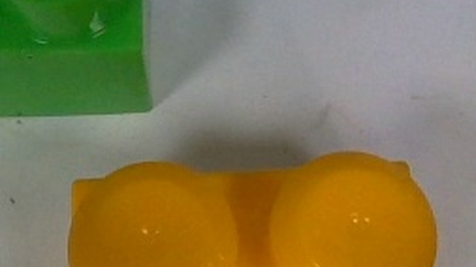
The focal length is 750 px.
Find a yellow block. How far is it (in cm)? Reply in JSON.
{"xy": [317, 252], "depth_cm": 11.5}
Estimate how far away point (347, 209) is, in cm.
11.7
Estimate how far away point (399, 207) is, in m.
0.118
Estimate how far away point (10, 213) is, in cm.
17.3
